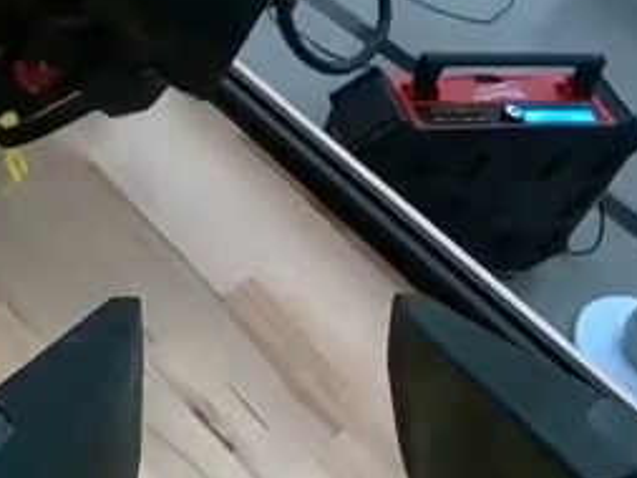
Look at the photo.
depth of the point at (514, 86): 1.45 meters
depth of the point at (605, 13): 2.65 meters
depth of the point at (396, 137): 1.31 meters
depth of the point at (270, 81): 1.96 meters
